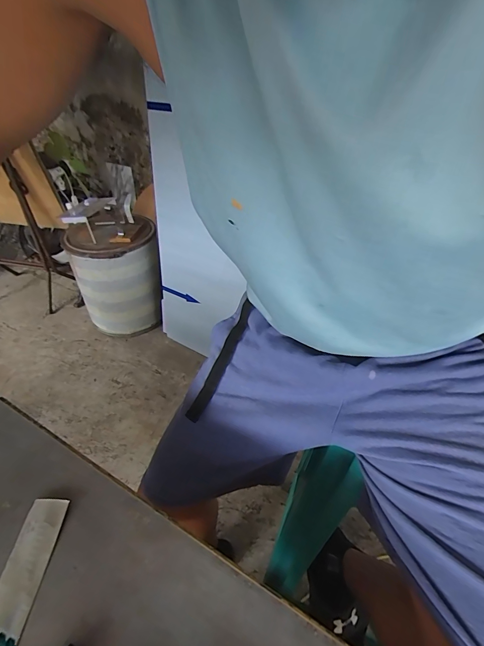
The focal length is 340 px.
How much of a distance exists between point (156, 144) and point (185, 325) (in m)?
0.731

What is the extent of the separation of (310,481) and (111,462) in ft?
2.949

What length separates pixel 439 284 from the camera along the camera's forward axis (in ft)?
0.829

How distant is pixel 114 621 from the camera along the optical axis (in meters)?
0.268

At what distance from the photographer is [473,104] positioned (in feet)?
0.547

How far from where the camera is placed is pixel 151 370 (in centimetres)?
155.0

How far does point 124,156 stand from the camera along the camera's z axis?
218.5 cm

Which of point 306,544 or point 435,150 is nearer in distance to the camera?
point 435,150

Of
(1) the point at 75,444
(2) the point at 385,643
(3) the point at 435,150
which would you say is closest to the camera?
(3) the point at 435,150

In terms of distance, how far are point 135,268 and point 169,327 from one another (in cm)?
31.6

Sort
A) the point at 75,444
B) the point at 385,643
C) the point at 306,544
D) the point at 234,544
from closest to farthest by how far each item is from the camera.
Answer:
the point at 385,643
the point at 306,544
the point at 234,544
the point at 75,444

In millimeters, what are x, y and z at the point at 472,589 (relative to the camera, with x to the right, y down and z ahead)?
(195, 227, 285)

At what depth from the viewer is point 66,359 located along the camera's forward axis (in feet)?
5.295

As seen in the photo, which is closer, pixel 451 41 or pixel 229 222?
pixel 451 41

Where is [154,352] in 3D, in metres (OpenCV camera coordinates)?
(-0.423, 0.143, 1.635)

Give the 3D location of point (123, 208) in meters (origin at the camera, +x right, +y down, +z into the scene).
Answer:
(-0.557, -0.531, 1.617)

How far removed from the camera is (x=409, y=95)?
17.2 centimetres

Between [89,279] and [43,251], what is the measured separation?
2.081 feet

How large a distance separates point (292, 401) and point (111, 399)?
1160mm

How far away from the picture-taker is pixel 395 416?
380 millimetres

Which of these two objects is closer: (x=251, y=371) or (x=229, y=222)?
(x=229, y=222)

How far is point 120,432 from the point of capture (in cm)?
128.7

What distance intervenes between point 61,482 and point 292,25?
42.9 cm
